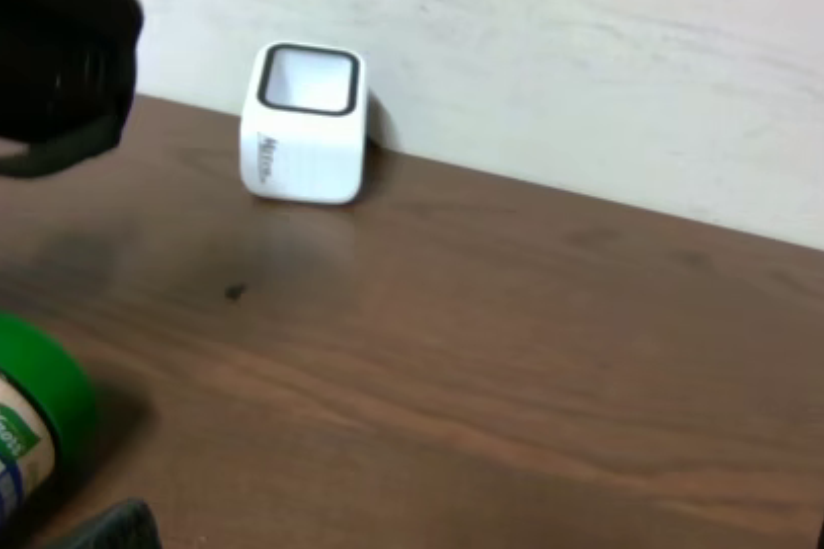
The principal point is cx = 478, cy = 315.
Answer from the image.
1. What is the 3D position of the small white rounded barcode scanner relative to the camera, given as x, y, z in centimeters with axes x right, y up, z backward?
[-12.8, 16.2, -49.0]
